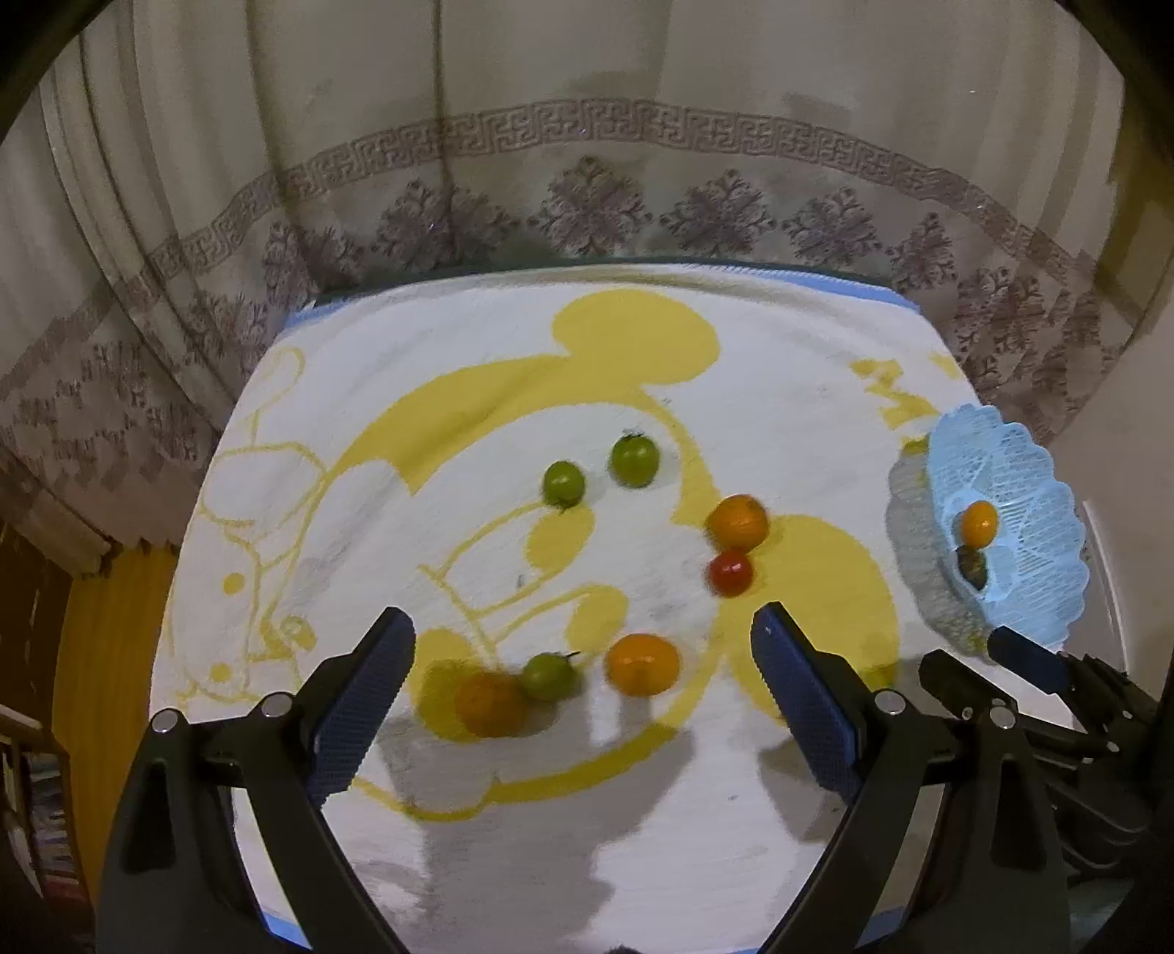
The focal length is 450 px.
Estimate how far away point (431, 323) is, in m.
0.41
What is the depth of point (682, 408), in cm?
35.1
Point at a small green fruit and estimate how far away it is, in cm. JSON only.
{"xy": [547, 676], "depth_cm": 23.6}
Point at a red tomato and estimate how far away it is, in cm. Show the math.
Pixel: (731, 573)
Endpoints: (707, 583), (752, 564)
Size in pixels = sqrt((752 - 707)**2 + (583 - 564)**2) = 49 px
Real size ~ 3.0 cm
Depth = focal length * real size / size in pixels = 450 * 3.0 / 49 = 27.6 cm
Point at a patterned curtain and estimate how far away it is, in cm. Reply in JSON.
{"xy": [588, 147], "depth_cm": 37.5}
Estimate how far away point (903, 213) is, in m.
0.39
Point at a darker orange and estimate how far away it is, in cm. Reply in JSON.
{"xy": [490, 703], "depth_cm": 22.0}
